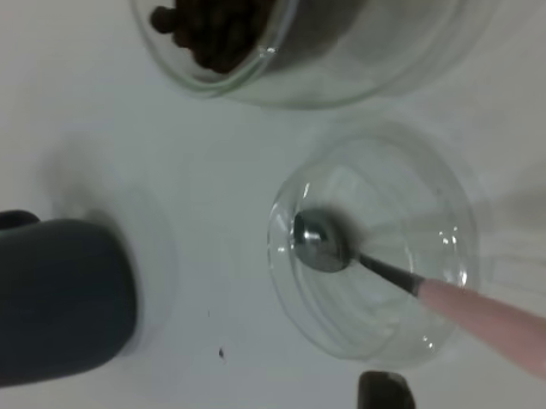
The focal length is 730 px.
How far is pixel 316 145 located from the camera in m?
0.288

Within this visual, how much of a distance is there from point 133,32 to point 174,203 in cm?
9.2

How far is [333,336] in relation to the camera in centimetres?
29.5

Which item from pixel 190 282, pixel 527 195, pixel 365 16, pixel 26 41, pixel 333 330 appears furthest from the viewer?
pixel 26 41

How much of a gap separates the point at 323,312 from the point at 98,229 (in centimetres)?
18.5

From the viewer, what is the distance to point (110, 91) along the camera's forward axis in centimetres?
40.7

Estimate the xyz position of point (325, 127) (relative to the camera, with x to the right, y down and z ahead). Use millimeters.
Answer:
(20, -30, 283)

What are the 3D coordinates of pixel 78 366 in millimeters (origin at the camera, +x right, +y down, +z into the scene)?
(-110, 92, 409)

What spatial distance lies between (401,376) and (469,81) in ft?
0.362

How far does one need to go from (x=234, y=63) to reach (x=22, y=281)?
8.74 inches

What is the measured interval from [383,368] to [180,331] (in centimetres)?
14.4

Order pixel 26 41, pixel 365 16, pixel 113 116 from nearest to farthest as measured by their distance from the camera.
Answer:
pixel 365 16, pixel 113 116, pixel 26 41

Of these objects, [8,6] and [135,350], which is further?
[8,6]

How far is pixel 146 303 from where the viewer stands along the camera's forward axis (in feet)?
1.353

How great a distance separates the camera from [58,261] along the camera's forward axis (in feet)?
1.293

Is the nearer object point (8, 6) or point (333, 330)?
point (333, 330)

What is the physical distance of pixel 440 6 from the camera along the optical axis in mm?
237

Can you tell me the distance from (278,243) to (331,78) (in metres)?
0.077

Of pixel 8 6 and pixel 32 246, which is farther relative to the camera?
pixel 8 6

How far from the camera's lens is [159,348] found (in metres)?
0.408

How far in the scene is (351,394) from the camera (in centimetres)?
29.2

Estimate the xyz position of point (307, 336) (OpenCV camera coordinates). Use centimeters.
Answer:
(1.5, 5.6, 30.8)

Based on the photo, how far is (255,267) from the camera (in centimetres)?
32.9
